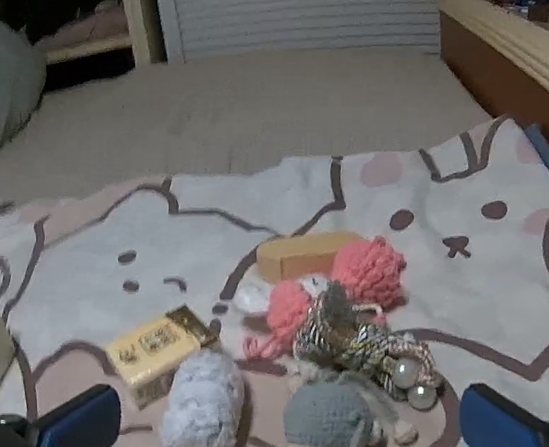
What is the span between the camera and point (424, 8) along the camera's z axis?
1048 millimetres

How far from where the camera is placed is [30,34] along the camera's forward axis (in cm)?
121.7

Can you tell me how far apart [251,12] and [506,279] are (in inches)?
36.28

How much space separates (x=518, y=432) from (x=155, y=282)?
1.326 feet

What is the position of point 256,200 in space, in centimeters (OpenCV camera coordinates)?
(-2.0, -2.4, 56.1)

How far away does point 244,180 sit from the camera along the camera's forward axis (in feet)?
1.976

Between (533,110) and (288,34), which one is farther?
(288,34)

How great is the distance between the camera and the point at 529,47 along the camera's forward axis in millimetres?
499

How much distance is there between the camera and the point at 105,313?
434 mm

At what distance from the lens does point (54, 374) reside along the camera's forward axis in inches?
14.97

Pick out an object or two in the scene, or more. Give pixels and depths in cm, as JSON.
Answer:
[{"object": "grey crocheted doll", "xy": [332, 423], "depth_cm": 26.2}, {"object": "pale blue yarn ball", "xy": [207, 419], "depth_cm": 28.3}]

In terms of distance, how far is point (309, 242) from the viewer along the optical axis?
1.459 feet

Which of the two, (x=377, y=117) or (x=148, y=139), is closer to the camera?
(x=377, y=117)

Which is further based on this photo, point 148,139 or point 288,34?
point 288,34

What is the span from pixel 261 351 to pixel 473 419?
262 millimetres

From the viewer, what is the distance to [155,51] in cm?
115.7

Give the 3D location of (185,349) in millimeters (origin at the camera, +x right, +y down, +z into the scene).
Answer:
(-62, 86, 353)

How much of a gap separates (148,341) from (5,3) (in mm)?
1383
